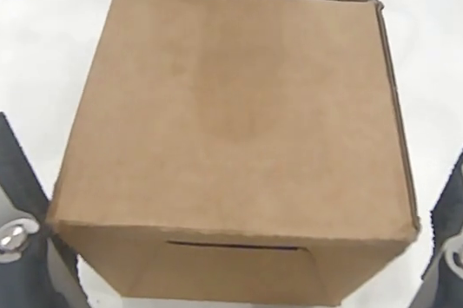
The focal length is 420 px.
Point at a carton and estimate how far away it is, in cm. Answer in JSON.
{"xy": [238, 113], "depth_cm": 10.3}
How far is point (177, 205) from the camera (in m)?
0.091
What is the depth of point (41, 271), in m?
0.077
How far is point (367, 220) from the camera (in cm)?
9.1
